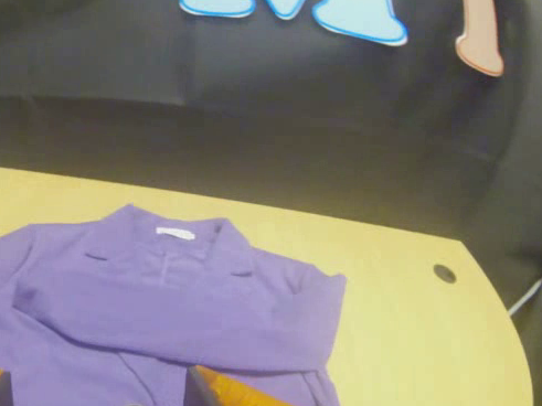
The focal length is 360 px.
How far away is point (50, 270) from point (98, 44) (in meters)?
0.436

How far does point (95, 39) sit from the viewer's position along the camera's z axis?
49.4 cm

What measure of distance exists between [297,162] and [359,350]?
0.362m

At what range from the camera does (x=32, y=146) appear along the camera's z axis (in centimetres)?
55.8

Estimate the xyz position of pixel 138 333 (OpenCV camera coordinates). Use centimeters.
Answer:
(-11.5, 14.0, 29.3)

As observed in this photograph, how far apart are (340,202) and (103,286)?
1.541 ft

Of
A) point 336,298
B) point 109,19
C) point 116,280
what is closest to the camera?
point 116,280

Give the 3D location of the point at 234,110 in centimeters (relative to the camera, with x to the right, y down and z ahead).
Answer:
(-5.1, -17.0, 57.0)

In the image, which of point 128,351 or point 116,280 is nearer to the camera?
point 128,351

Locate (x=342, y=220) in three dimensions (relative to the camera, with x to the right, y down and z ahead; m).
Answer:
(0.144, 0.034, 0.692)

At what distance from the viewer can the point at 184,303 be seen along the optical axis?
1.187 ft

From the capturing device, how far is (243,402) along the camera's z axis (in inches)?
4.52

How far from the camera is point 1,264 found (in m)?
0.320

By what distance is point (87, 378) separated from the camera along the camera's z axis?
239 mm

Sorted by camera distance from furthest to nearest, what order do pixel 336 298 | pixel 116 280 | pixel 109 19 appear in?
pixel 109 19 > pixel 336 298 > pixel 116 280

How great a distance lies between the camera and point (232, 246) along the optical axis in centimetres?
48.6

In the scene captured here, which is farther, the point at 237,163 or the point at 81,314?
the point at 237,163

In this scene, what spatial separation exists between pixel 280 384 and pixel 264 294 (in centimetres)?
14.5

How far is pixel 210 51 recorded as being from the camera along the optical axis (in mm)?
522

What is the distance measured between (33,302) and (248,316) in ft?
0.750

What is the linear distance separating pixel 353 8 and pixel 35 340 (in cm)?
66.9

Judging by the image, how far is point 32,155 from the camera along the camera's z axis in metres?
0.566
